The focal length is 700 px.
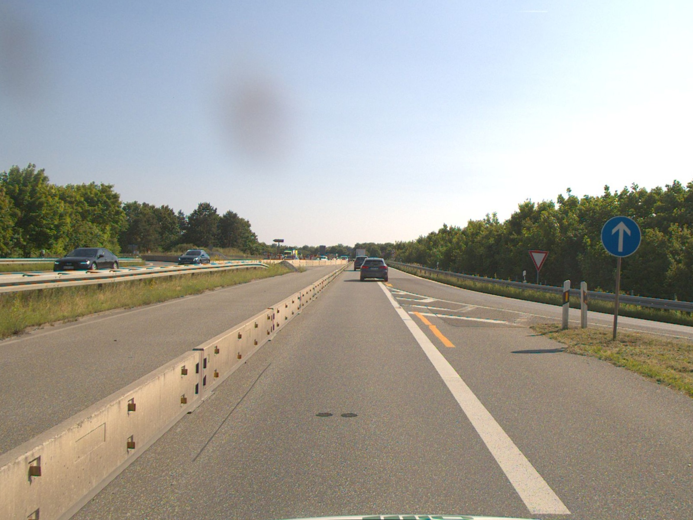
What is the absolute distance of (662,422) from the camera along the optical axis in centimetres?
646

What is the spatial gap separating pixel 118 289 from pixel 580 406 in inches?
696

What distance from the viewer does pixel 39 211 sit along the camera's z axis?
6084 centimetres

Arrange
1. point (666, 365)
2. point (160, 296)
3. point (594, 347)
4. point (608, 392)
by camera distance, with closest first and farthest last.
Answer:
point (608, 392) → point (666, 365) → point (594, 347) → point (160, 296)

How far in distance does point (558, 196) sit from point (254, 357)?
41743mm

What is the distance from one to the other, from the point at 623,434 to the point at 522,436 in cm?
88

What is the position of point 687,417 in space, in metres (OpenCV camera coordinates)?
(3.33, 1.46, 6.69)

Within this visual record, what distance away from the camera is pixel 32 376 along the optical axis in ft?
29.2

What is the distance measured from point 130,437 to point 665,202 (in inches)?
1362

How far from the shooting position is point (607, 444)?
570cm

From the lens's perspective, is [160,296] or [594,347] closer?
[594,347]

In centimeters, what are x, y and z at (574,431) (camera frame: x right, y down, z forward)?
(202, 145, 612)

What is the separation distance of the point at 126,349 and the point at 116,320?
16.3 ft

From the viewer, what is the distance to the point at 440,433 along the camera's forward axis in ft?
19.9

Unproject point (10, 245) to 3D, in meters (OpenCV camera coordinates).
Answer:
(-26.89, -1.07, 57.39)

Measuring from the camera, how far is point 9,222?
5580 centimetres

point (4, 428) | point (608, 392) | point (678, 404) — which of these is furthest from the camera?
point (608, 392)

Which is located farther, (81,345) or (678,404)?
(81,345)

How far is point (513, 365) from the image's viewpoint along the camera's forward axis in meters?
9.95

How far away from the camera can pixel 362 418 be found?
6.59 metres

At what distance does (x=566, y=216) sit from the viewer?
42.6 meters

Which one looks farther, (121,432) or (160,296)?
(160,296)

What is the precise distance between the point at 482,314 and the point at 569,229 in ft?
75.7
